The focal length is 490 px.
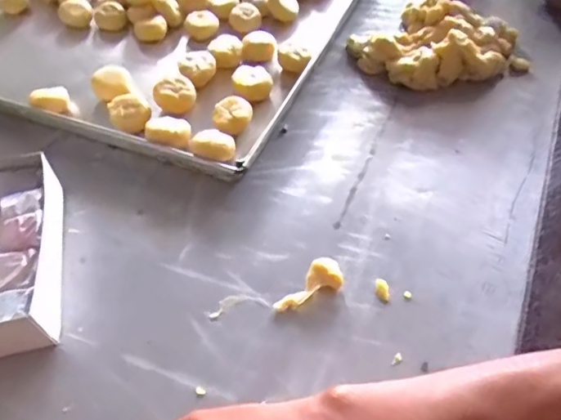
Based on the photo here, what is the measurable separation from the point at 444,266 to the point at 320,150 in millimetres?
161

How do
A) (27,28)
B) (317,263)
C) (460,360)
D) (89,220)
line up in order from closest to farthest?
(460,360)
(317,263)
(89,220)
(27,28)

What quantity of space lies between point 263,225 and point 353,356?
13.4 centimetres

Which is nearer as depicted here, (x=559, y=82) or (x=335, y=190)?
(x=335, y=190)

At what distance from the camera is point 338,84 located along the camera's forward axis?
1.778 ft

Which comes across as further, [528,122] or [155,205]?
[528,122]

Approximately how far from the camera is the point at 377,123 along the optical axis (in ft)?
1.611

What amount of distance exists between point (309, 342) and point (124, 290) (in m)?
0.150

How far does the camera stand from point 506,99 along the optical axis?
20.32 inches

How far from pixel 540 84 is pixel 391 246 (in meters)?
0.270

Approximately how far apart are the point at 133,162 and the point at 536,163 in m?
0.381

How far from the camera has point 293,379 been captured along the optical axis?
33.7cm

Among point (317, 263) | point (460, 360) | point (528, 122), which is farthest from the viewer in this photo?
point (528, 122)

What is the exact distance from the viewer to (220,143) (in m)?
0.446

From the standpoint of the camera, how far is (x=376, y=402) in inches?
10.89

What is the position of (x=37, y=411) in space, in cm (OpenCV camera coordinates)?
(-16.4, 13.6, 33.1)

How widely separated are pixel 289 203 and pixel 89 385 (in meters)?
0.212

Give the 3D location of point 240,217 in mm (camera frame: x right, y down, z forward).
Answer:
(-35, 7, 428)

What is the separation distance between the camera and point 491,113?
503 millimetres

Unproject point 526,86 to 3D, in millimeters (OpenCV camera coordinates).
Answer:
(261, -131, 521)

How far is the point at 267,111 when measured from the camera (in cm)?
50.8

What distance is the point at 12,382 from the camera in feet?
1.134

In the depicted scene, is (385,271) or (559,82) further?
(559,82)
